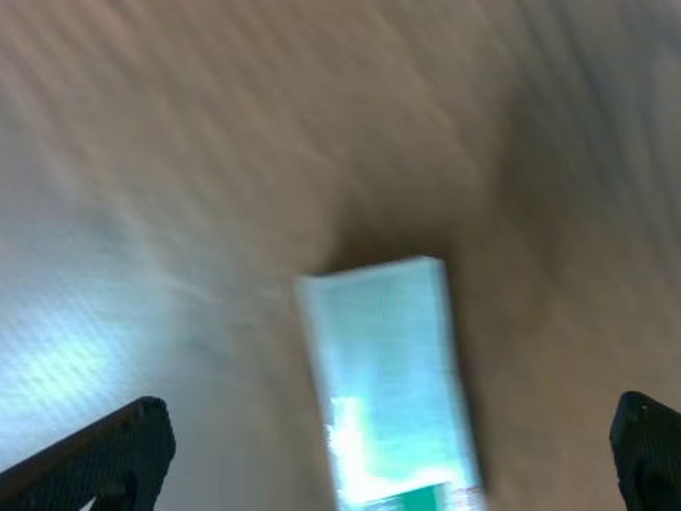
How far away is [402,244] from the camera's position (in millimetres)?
196

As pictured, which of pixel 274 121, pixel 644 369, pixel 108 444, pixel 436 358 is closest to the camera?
pixel 108 444

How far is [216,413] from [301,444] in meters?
0.037

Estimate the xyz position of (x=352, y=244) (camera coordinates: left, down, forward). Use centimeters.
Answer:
(-0.5, -0.4, 19.4)

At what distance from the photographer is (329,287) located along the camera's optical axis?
0.542ft

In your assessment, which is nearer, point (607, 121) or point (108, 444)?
point (108, 444)

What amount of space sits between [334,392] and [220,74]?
0.429 feet

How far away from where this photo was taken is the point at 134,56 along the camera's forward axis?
183 millimetres

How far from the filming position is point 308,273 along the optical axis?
0.192 metres

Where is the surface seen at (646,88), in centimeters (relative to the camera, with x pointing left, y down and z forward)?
(-14.6, -8.0, 20.6)

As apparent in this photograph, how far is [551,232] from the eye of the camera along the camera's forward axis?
0.203 m

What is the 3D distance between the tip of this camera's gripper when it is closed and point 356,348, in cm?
7.0

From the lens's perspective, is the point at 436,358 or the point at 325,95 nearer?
the point at 436,358

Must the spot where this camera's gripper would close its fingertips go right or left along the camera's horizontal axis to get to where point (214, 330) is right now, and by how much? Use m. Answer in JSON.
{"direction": "left", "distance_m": 0.057}

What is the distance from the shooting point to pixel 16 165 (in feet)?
0.590

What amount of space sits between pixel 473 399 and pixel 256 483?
0.323 ft

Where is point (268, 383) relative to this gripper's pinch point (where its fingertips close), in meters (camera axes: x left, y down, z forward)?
(0.036, 0.019, 0.096)

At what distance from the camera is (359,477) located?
0.168 m

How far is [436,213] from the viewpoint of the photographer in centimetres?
19.7

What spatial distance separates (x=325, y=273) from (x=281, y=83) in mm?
79

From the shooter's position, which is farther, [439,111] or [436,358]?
[439,111]

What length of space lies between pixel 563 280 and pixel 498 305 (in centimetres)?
3.4

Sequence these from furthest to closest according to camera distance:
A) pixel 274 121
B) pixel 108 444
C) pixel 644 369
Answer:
pixel 644 369 → pixel 274 121 → pixel 108 444

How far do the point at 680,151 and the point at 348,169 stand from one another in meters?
0.163

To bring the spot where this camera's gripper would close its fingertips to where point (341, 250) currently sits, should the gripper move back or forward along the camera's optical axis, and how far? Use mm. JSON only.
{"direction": "forward", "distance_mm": 98}

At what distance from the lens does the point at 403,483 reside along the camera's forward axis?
6.63 inches

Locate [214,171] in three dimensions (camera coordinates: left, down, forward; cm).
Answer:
(4.9, -3.3, 18.7)
